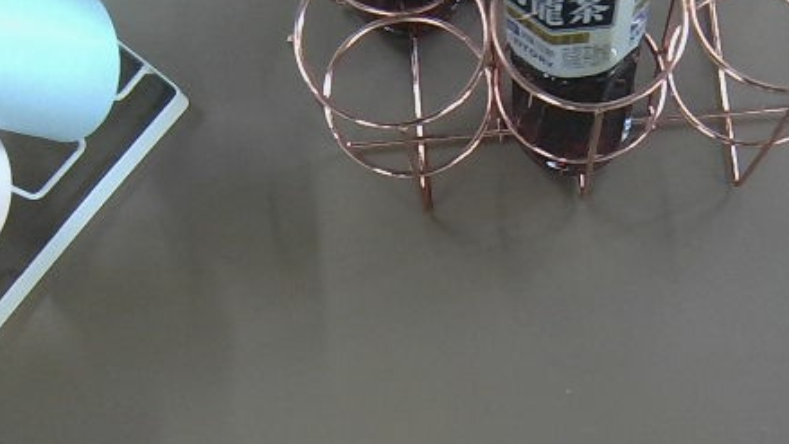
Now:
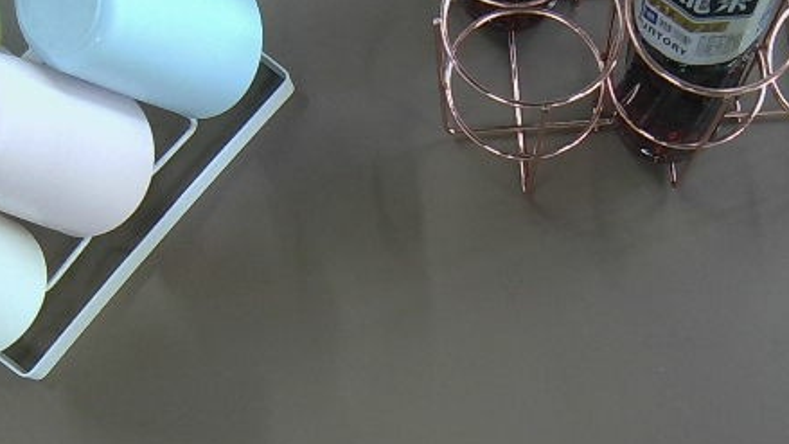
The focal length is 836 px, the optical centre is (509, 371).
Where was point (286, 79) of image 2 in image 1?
[178, 94]
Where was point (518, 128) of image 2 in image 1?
[418, 139]
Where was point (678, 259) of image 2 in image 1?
[585, 275]
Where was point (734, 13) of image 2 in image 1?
[591, 24]
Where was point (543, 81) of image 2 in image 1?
[446, 89]
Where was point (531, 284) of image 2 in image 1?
[430, 303]
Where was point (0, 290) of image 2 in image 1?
out of view
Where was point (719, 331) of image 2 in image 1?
[627, 351]
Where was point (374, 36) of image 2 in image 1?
[272, 46]
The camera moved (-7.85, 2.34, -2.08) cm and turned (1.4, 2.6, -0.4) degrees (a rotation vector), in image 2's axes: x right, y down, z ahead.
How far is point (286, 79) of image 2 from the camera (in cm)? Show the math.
Match in image 1: (178, 94)
Lens distortion: small
Without the rotation = (178, 94) rotated by (-1.4, -2.6, 0.4) degrees = (138, 109)
Disparity in x = 138 − 286 = -148 px
Pixels from centre = 138 − 509 = -371 px
Depth = (focal length × move right − pixels from centre × move ahead) / disparity = (836 × (-7.85) − (-371) × (-2.08)) / (-148) = (-6562.6 − 771.68) / (-148) = -7334.28 / (-148) = 49.6 cm
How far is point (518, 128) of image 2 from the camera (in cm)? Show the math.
Match in image 1: (418, 139)
Lens distortion: small
Without the rotation = (418, 139) rotated by (-1.4, -2.6, 0.4) degrees = (382, 159)
Disparity in x = 382 − 518 = -136 px
Pixels from centre = 382 − 509 = -127 px
Depth = (focal length × move right − pixels from centre × move ahead) / disparity = (836 × (-7.85) − (-127) × (-2.08)) / (-136) = (-6562.6 − 264.16) / (-136) = -6826.76 / (-136) = 50.2 cm
